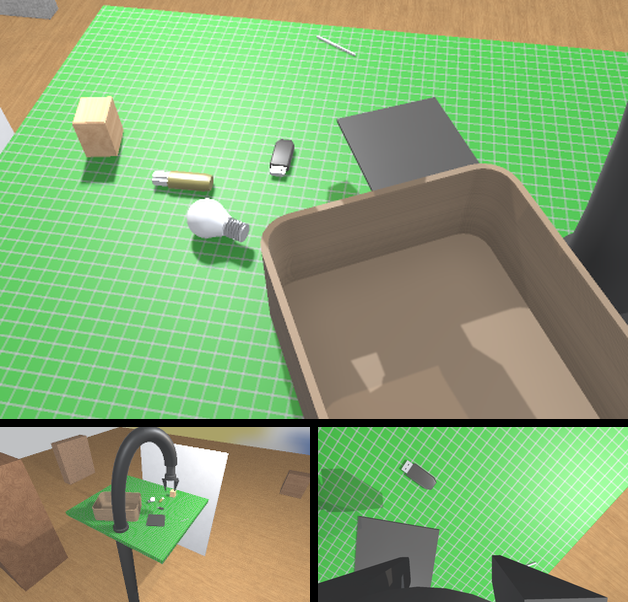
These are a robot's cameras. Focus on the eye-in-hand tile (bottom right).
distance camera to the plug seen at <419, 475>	26.3 cm
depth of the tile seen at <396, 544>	28.5 cm
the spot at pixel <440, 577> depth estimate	30.2 cm
